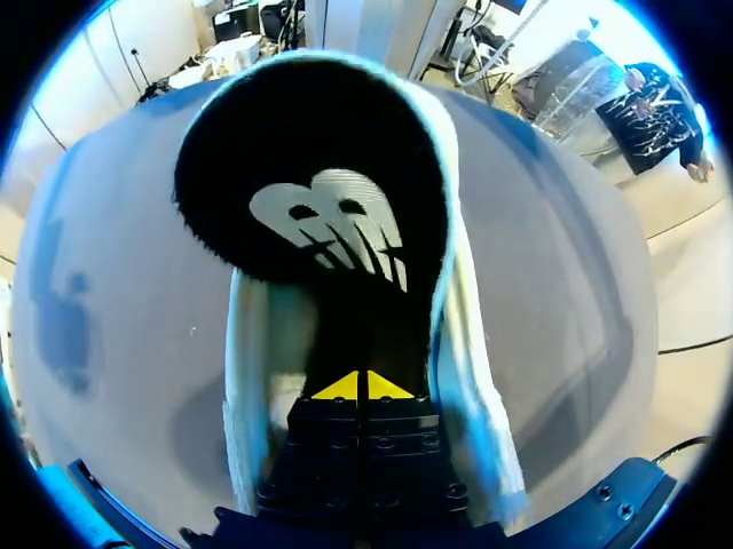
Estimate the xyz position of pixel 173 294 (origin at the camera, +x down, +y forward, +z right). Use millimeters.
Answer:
(10, 135, -137)

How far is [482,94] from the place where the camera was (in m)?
1.488

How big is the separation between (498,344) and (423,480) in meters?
0.144

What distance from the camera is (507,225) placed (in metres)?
0.187

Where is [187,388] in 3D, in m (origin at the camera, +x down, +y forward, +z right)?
(0.075, 0.122, -0.123)

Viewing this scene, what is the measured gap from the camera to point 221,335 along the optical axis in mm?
135

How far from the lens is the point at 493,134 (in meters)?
0.218

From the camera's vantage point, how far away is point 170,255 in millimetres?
140

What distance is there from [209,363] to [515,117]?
456 millimetres

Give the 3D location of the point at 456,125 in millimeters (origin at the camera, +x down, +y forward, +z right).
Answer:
(-168, 210, 100)

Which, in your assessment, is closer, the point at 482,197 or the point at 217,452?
the point at 217,452

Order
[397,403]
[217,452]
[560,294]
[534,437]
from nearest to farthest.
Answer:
1. [397,403]
2. [217,452]
3. [534,437]
4. [560,294]

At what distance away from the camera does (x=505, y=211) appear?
0.190 meters

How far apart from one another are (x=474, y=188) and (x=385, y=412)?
0.196 meters

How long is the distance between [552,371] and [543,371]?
0.051 ft

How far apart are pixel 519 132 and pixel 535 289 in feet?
0.742

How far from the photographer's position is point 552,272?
0.608ft

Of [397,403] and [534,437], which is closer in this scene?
[397,403]

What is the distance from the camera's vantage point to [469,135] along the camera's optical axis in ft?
0.684

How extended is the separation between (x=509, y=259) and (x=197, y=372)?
10.00 inches

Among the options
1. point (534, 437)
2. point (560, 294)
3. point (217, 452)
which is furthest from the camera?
point (560, 294)

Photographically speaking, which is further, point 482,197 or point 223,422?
point 482,197

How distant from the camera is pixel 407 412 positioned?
0.235 ft
